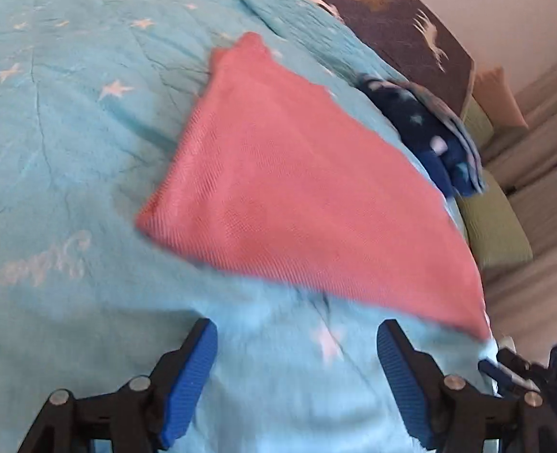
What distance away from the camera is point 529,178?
1045 millimetres

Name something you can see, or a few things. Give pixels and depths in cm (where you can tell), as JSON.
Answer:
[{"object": "pink knit garment", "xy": [300, 187], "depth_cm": 18.4}, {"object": "light blue star-print bedspread", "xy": [45, 149]}]

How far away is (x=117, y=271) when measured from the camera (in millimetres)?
100

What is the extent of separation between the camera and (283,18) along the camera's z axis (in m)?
0.588

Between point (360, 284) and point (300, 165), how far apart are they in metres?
0.087

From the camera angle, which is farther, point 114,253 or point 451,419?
point 114,253

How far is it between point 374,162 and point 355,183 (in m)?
0.070

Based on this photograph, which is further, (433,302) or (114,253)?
(433,302)

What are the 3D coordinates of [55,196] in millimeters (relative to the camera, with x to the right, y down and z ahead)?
(-94, -15, 98)

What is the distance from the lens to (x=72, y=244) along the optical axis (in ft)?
0.309

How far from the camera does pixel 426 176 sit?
0.467 m

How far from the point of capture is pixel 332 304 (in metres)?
0.159

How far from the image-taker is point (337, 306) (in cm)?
16.1

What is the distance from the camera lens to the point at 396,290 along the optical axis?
0.192 meters

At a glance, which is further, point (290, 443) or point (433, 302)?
point (433, 302)

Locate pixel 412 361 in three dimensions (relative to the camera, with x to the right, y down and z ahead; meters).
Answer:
(0.042, 0.042, 0.079)

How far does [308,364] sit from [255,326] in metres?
0.033

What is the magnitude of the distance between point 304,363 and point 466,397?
0.081 meters
